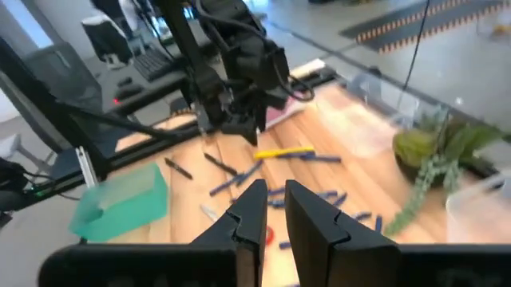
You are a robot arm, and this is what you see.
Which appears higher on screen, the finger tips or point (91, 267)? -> The finger tips.
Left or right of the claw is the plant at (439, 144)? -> Right.
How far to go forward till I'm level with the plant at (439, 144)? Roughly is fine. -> 10in.
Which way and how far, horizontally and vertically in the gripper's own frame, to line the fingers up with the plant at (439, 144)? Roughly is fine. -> Right 10in, down 3in.
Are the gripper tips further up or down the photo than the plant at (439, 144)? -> Down.
